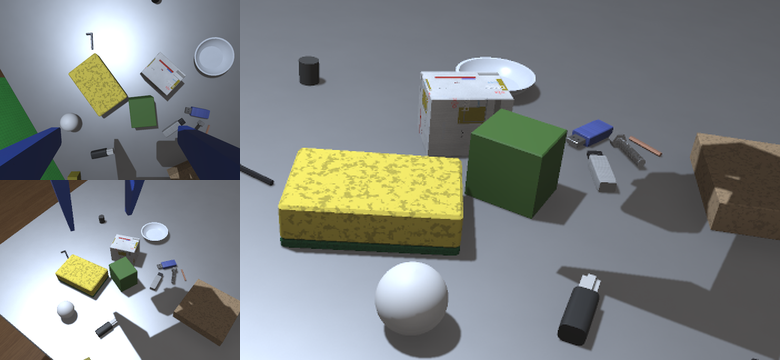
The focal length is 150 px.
**Could you estimate how far the sponge near <98, 85> is from the camera? I need it in centimetres.**
30.2 cm

**how far between the plug near <101, 153> and the USB stick near <173, 127>
I need it in centimetres.**
16.6 cm

**I'm wondering how far the block near <142, 111> is from the box near <162, 74>. I need it in centimetres.**
7.8 cm

**If I'm looking through this camera, how far away is point <127, 155>? I need it in centimetres.**
33.6 cm

**The plug near <101, 153>: less than 62 cm from camera? (Y/N)**
Y

